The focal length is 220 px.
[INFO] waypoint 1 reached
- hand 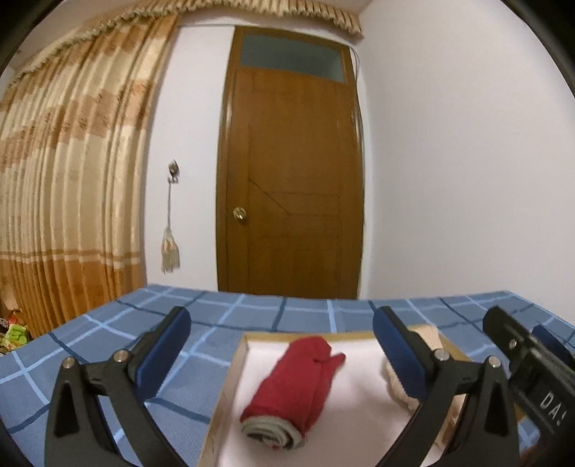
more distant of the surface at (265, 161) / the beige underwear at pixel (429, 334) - the surface at (265, 161)
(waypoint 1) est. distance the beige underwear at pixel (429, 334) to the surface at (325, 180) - 3.9 ft
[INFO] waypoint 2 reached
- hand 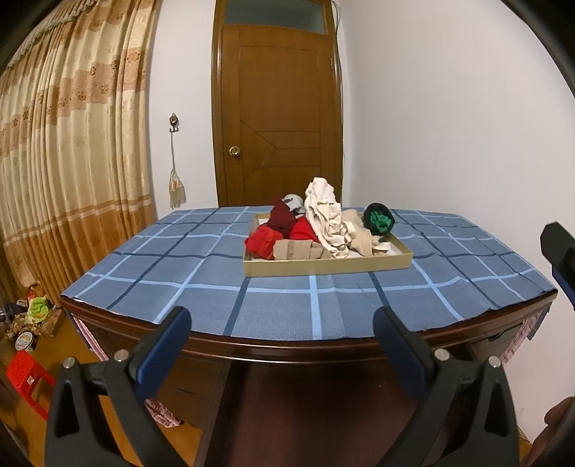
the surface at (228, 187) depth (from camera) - 4.5 ft
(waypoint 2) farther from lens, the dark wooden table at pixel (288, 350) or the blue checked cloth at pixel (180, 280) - the blue checked cloth
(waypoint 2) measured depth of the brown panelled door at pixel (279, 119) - 4.2 ft
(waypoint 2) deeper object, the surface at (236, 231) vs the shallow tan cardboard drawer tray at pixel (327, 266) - the surface at (236, 231)
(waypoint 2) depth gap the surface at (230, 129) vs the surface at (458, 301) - 3.2 ft
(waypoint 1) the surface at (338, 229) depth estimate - 4.4 ft
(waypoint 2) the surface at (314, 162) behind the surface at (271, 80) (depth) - 1.1 ft
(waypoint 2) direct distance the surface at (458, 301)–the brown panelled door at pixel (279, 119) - 4.6 ft
